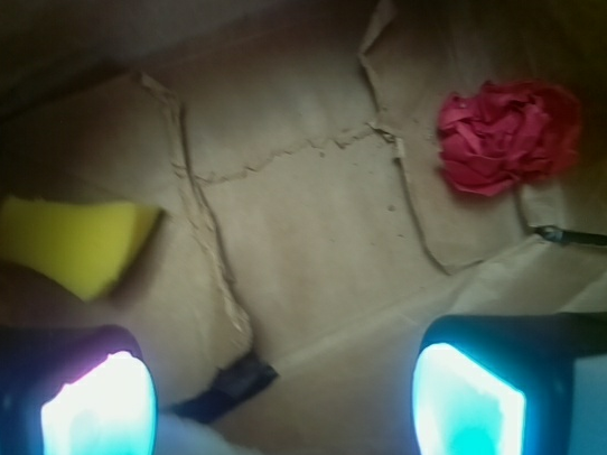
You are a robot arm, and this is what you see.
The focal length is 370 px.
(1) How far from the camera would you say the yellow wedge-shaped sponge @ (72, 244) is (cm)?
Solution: 16 centimetres from the camera.
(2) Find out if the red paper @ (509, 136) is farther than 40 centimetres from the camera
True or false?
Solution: False
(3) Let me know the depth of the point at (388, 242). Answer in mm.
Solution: Depth: 204 millimetres.
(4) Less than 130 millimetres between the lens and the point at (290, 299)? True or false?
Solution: False
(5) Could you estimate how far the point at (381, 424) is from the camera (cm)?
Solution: I'd estimate 19 centimetres.
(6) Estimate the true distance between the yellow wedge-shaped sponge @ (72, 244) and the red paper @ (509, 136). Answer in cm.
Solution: Close to 21 centimetres.
